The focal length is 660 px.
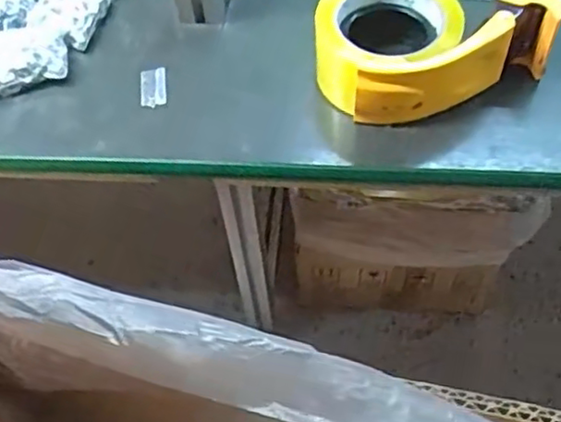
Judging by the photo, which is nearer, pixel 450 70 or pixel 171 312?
pixel 171 312

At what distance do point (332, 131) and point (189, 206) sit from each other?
0.939ft

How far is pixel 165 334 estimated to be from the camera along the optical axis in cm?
25.7

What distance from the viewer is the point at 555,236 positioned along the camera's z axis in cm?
116.3

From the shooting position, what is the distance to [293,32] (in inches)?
18.71

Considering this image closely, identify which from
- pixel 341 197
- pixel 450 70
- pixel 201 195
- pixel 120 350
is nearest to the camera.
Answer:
pixel 120 350

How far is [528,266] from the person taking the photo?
1.20m

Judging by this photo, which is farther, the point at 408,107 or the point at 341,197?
the point at 341,197

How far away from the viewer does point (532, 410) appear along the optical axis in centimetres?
24.2

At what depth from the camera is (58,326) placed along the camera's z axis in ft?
0.86

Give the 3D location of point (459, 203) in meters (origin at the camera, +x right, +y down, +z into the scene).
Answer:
(0.248, -0.011, 0.898)

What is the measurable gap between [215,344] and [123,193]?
1.765 feet

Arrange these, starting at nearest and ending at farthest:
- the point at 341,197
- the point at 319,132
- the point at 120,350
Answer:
the point at 120,350 → the point at 319,132 → the point at 341,197

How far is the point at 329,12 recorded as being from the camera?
1.490 feet

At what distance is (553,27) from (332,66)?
0.16 m

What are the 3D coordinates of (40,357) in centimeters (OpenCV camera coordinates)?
(-10.1, 6.2, 28.6)

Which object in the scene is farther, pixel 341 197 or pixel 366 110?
pixel 341 197

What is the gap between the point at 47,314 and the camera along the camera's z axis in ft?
0.87

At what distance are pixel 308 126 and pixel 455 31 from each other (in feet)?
0.44

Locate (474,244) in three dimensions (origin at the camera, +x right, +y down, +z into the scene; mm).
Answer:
(285, 49, 954)

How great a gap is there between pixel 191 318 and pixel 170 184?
0.50 meters

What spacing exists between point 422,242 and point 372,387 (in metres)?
0.75

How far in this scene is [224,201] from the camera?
748 mm
